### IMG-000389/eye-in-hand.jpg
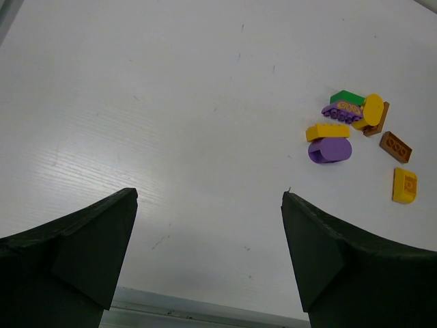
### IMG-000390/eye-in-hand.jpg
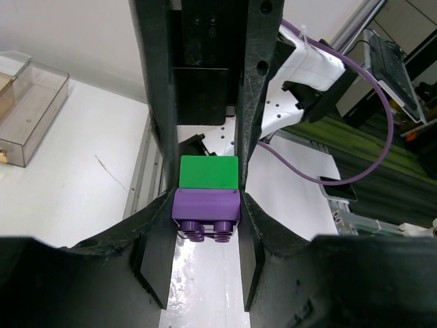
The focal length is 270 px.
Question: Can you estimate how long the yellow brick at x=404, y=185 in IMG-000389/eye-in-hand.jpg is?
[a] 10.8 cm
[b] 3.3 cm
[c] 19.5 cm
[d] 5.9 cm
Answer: d

